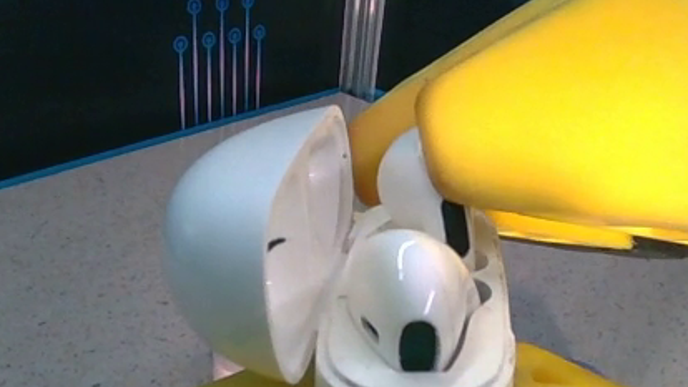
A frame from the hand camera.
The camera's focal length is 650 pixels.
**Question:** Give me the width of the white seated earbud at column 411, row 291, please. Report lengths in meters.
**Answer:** 0.013 m.

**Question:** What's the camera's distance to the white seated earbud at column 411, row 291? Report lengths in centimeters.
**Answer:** 6.0 cm.

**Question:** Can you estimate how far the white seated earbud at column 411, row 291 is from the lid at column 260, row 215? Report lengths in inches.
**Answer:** 0.6 in.

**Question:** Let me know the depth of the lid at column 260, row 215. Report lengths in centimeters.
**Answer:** 5.9 cm.

